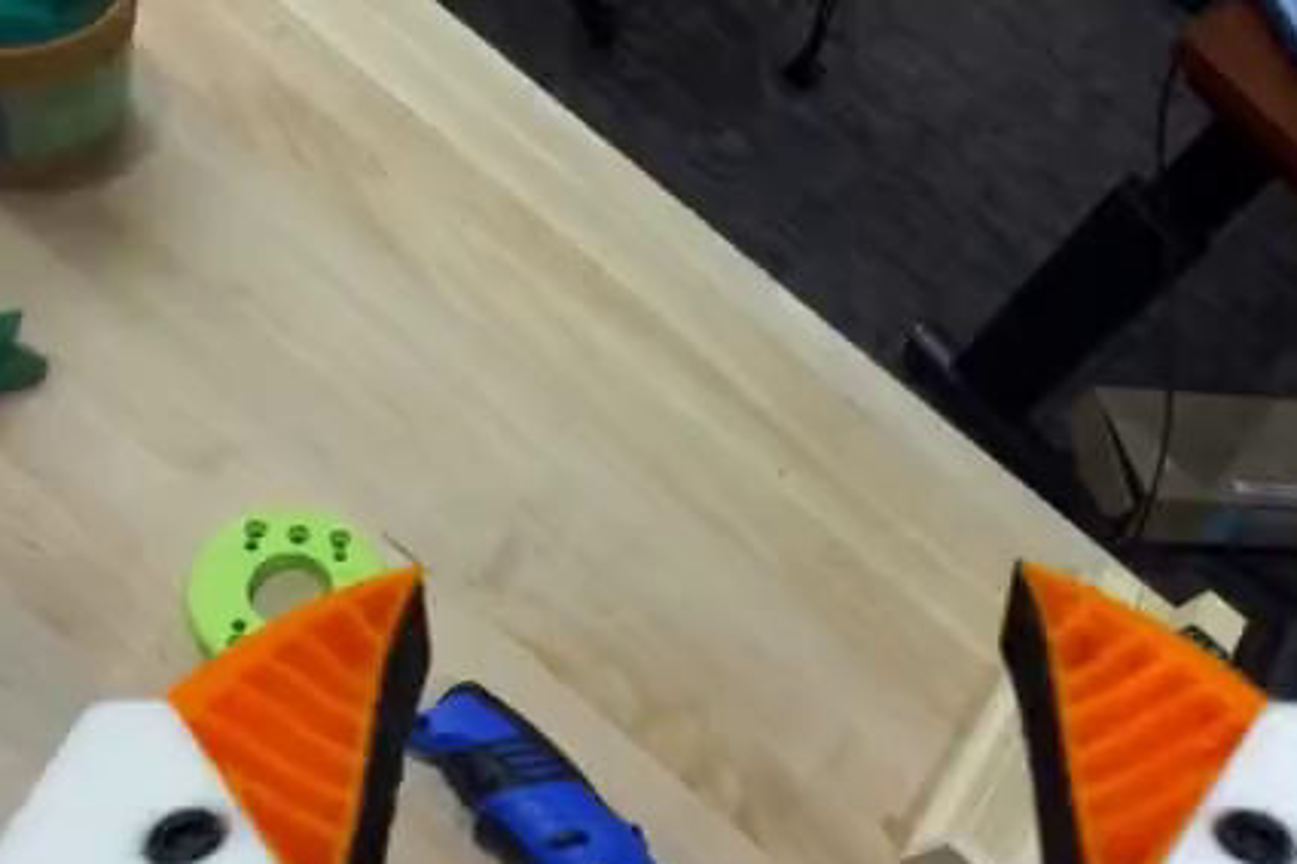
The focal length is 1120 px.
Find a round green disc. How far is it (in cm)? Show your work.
Position in the image: (270, 544)
Edge pixels: (187, 606), (348, 526)
Span in pixels = √((348 − 187)² + (606 − 526)²) = 180 px
Physical span ≈ 8.1 cm
Distance from the camera = focal length × physical span / span in pixels = 1120 × 8.1 / 180 = 50.4 cm
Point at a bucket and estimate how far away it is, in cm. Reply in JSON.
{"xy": [13, 111], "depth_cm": 54.2}
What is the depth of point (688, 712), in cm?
58.7
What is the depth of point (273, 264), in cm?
62.1
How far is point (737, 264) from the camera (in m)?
0.74
